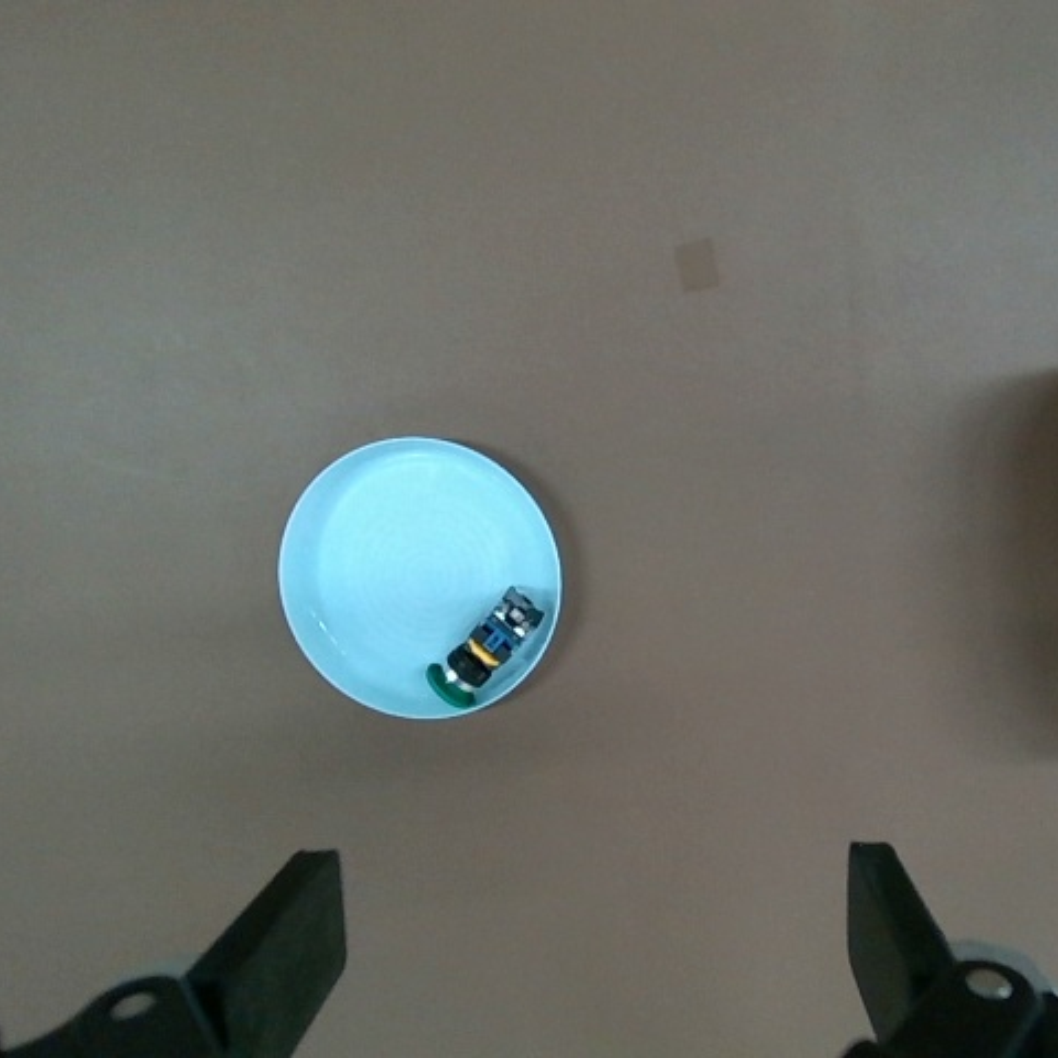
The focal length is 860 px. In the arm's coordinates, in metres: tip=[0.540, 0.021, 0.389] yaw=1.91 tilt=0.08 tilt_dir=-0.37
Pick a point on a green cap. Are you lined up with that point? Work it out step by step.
Green cap: pixel (483, 646)
Where the gripper would land: (672, 542)
Error right in the image: about -0.118 m
Error up in the image: about -0.059 m
Image right, in the arm's axes = (cos(yaw), sin(yaw)) = (cos(1.91), sin(1.91)) = (-0.333, 0.943)
Image up, in the arm's axes = (-sin(yaw), cos(yaw)) = (-0.943, -0.333)
Move = error right * image right + error up * image up = -0.118 * (-0.333, 0.943) + (-0.059) * (-0.943, -0.333) = (0.095, -0.092) m
Goal = tip + move = (0.540, 0.021) + (0.095, -0.092) = (0.635, -0.071) m
Distance to move = sqrt(0.095^2 + (-0.092)^2) = 0.132 m
Lined up (within 0.02 m)? 0.132 >= 0.02, so no
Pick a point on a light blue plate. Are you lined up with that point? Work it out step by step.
Light blue plate: pixel (373, 563)
Where the gripper would land: (672, 542)
Error right in the image: about -0.198 m
Error up in the image: about -0.011 m
Image right, in the arm's axes = (cos(yaw), sin(yaw)) = (cos(1.91), sin(1.91)) = (-0.333, 0.943)
Image up, in the arm's axes = (-sin(yaw), cos(yaw)) = (-0.943, -0.333)
Move = error right * image right + error up * image up = -0.198 * (-0.333, 0.943) + (-0.011) * (-0.943, -0.333) = (0.076, -0.183) m
Goal = tip + move = (0.540, 0.021) + (0.076, -0.183) = (0.616, -0.162) m
Distance to move = sqrt(0.076^2 + (-0.183)^2) = 0.198 m
Lined up (within 0.02 m)? 0.198 >= 0.02, so no
